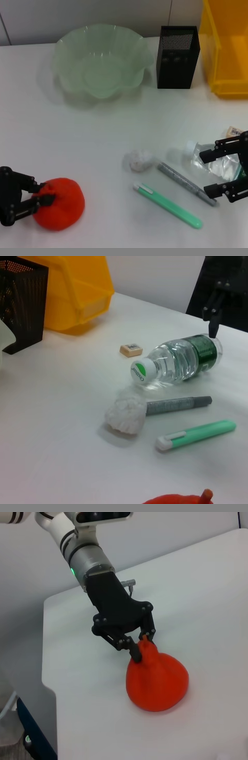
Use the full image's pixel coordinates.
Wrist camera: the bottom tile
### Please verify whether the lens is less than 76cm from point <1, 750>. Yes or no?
no

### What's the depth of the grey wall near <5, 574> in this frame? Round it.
81cm

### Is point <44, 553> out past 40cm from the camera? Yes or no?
yes

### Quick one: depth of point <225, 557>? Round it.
75cm

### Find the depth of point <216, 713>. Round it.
37cm

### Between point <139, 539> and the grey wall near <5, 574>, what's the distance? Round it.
37cm

